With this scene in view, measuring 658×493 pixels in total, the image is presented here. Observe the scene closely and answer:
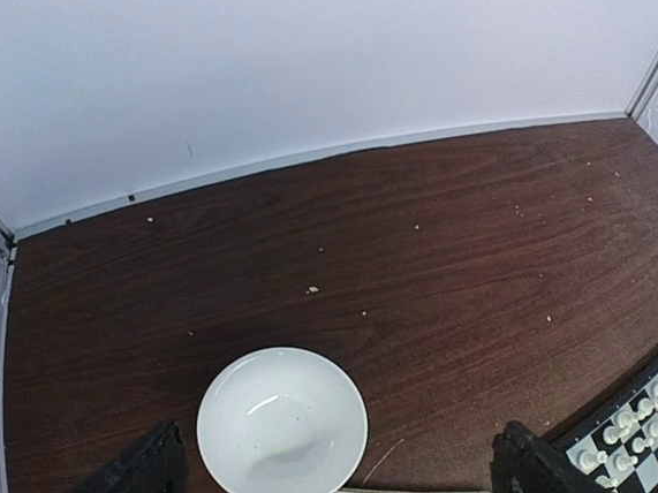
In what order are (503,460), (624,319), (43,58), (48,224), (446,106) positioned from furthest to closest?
(446,106)
(48,224)
(624,319)
(43,58)
(503,460)

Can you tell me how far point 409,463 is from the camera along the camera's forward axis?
28.7 cm

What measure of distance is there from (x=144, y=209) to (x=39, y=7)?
10.47 inches

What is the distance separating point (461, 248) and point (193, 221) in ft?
1.002

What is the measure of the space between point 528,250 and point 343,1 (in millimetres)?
347

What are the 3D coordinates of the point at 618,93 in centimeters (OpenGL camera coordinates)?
(58.5, 31.1, -59.5)

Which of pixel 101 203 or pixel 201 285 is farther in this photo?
pixel 101 203

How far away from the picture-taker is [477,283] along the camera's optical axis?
389 mm

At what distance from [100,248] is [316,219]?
258 millimetres

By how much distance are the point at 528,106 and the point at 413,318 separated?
43.7 cm

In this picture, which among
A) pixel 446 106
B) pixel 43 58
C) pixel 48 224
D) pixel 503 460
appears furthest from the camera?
pixel 446 106

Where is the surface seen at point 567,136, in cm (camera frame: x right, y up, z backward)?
(40.0, 18.5, -55.1)

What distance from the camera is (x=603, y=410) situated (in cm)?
29.0

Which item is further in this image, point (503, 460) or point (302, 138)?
point (302, 138)

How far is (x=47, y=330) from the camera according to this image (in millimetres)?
342

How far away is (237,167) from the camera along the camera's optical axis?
480 millimetres

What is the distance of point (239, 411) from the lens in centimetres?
27.6

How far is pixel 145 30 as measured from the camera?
0.314m

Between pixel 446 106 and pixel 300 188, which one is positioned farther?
pixel 446 106

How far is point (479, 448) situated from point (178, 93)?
1.527 ft

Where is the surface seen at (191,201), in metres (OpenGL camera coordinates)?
(-0.165, 0.055, -0.446)

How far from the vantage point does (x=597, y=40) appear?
475 mm

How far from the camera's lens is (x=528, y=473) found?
70 mm
